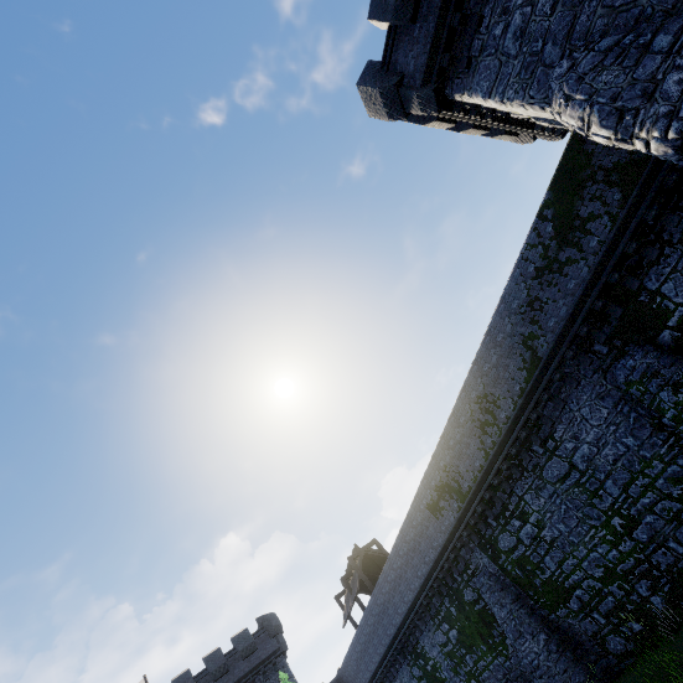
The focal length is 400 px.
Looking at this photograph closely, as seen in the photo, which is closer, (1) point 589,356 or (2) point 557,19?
(2) point 557,19

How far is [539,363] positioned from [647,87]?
9088 millimetres

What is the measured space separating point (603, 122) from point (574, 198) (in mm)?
3761

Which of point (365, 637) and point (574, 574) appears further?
point (365, 637)

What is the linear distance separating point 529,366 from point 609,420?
3145mm

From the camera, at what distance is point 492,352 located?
54.8 feet

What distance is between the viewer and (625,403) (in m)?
13.9

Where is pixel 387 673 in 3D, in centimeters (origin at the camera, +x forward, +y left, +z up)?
(2929, -338, -2468)

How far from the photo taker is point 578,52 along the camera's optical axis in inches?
401

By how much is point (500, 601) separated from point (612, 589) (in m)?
5.29

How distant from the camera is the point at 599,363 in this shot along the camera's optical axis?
1423 cm

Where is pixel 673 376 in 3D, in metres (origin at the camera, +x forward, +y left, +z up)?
(11.99, -9.78, -1.03)

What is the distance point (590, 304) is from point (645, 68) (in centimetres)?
690

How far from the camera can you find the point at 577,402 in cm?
1507

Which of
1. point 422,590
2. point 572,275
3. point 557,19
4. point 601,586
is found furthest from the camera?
point 422,590

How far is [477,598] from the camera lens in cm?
2089

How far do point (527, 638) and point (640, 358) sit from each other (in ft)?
44.5

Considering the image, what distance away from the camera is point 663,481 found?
532 inches

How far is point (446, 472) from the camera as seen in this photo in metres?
20.0

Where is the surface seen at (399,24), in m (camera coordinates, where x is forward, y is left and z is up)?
(13.14, -1.89, 10.36)

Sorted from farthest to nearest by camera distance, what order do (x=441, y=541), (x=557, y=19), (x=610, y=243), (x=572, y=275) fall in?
(x=441, y=541) > (x=572, y=275) > (x=610, y=243) > (x=557, y=19)

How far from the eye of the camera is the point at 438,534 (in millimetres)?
21411

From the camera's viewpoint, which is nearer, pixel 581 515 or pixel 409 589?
pixel 581 515
